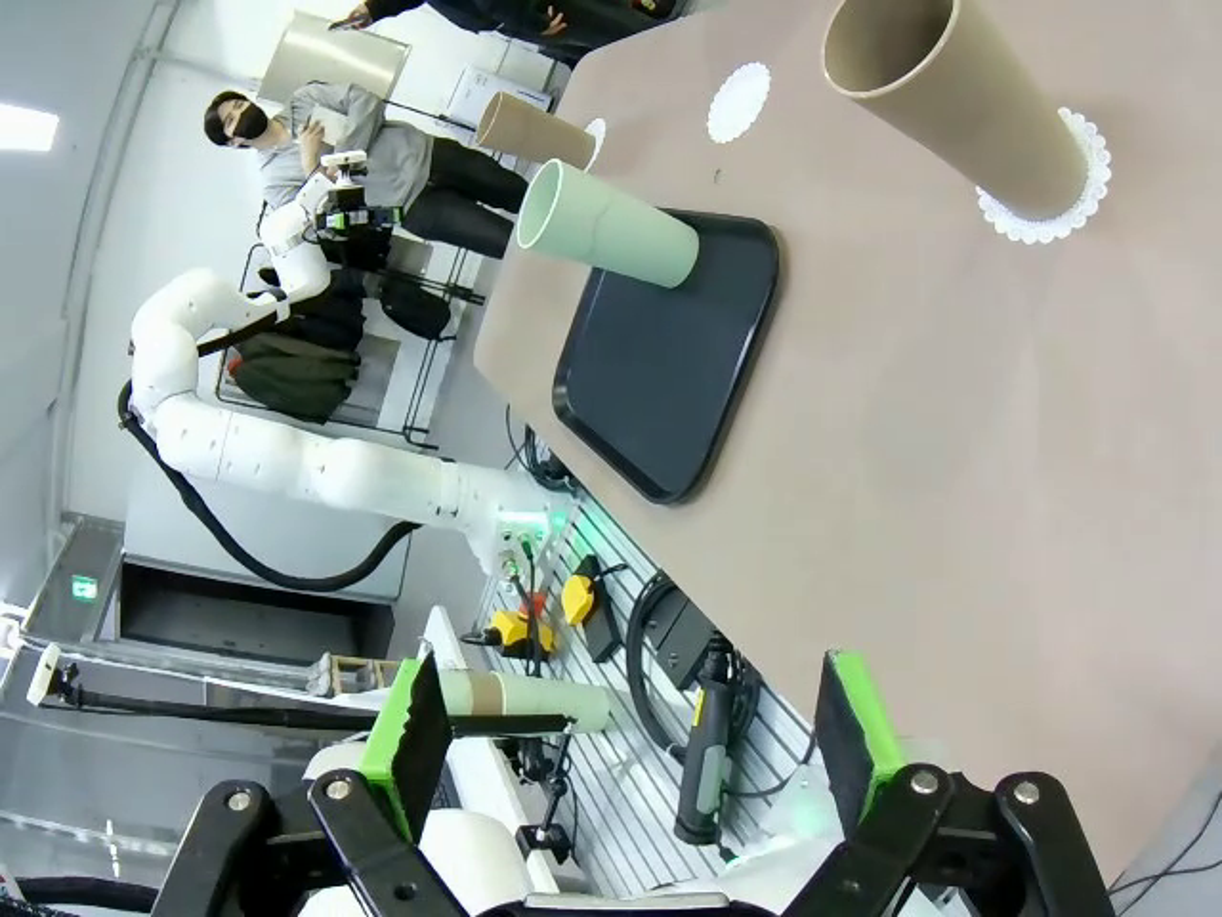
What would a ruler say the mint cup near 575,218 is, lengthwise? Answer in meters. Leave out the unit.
0.173
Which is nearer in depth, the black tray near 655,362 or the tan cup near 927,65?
tan cup
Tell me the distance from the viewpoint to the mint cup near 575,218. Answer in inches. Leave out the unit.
22.4
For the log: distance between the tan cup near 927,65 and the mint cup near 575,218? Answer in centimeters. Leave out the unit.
37.7
